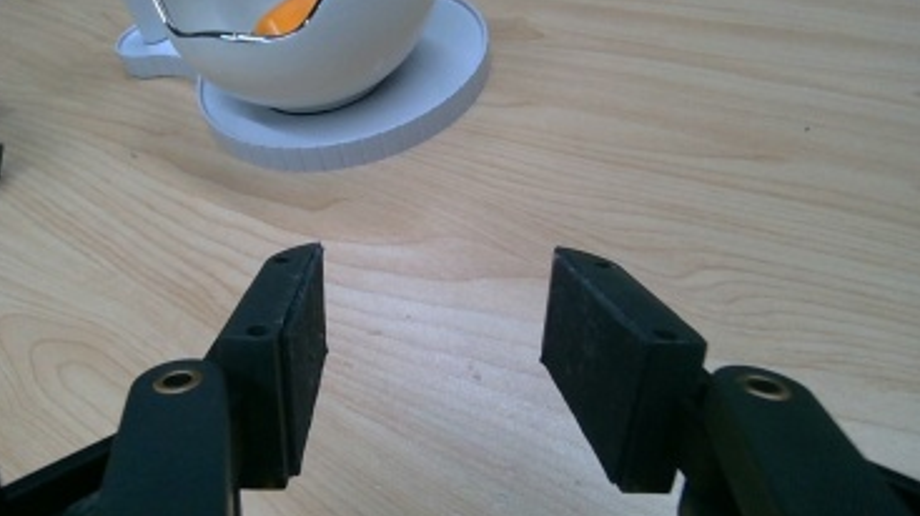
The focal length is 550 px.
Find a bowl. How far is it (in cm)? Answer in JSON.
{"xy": [294, 38], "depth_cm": 22.0}
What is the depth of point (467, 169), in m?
0.26
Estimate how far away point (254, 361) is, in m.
0.07
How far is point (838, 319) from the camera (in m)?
0.18
